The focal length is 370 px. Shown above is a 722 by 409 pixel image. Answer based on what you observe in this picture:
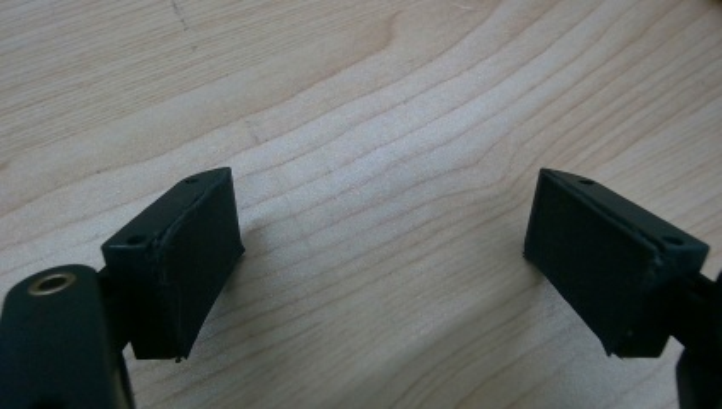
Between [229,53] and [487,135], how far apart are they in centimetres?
9.4

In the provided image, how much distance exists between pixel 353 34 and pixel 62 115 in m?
0.101

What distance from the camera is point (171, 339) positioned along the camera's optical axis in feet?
0.226

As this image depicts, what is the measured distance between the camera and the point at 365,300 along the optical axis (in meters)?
0.098

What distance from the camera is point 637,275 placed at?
0.207ft

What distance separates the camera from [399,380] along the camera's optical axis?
0.090m

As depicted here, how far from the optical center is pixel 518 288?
100mm

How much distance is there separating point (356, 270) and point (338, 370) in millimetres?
26

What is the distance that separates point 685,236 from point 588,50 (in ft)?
0.334

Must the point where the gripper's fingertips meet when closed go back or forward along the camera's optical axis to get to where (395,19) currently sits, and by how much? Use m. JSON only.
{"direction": "forward", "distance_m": 0.032}

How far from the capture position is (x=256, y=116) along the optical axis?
12.1 cm

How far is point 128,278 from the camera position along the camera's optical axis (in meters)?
0.064

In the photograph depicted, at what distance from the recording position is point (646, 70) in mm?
133

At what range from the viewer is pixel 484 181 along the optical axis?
0.113m

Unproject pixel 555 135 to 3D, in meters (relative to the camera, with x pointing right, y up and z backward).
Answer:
(0.064, 0.023, -0.121)

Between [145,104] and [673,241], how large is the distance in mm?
143

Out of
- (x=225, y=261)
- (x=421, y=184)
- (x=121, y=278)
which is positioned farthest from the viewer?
(x=421, y=184)

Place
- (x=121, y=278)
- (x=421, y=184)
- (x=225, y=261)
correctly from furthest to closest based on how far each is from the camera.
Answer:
(x=421, y=184) → (x=225, y=261) → (x=121, y=278)

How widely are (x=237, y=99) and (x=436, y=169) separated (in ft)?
0.228

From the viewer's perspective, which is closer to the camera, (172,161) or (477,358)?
(477,358)

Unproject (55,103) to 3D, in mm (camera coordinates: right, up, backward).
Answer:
(-101, 34, -121)

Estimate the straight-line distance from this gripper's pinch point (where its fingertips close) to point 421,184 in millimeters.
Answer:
14

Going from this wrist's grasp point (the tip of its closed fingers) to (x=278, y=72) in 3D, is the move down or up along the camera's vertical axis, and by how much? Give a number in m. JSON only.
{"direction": "up", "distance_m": 0.041}

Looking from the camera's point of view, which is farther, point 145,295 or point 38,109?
point 38,109

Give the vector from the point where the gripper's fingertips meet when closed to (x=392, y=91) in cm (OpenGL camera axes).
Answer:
(0.6, 3.4, -1.8)

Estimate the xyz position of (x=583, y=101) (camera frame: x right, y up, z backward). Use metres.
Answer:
(0.077, 0.036, -0.127)

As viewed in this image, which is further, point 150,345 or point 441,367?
point 441,367
